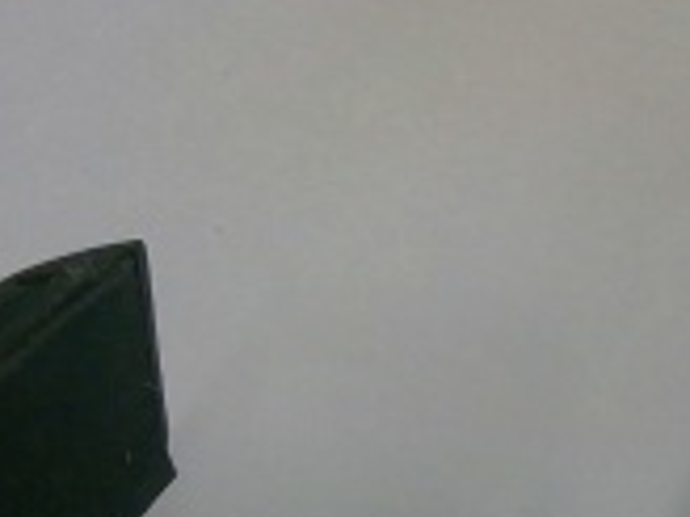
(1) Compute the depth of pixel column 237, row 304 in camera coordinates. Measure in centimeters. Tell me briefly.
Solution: Its depth is about 19.8 cm.
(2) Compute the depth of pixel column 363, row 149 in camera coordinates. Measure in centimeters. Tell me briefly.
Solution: Its depth is about 23.3 cm.
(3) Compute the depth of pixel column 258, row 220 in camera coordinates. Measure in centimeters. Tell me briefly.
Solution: Its depth is about 21.5 cm.
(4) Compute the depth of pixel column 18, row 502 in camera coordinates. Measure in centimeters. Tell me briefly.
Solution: Its depth is about 7.6 cm.
